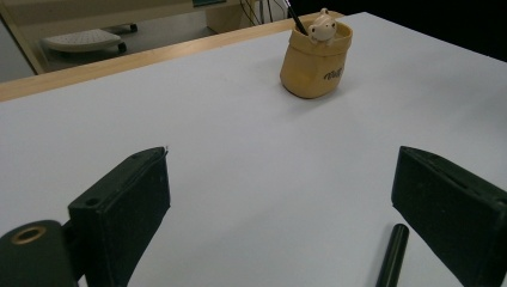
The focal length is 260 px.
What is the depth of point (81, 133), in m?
0.278
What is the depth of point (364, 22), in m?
0.572
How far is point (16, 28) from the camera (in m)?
1.043
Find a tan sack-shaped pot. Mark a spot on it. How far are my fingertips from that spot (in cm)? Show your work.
Where the fingertips would meet: pixel (276, 160), depth ~ 11.4 cm
Tan sack-shaped pot: pixel (316, 66), depth ~ 31.1 cm
Forward = object depth - fingertip depth = 31.1 - 11.4 = 19.7 cm
Right of the fingertips ~ 6.5 cm
Down from the fingertips ~ -10.0 cm
Total distance = sqrt(forward**2 + right**2 + down**2) = sqrt(19.7**2 + 6.5**2 + (-10.0)**2) = 23.0 cm
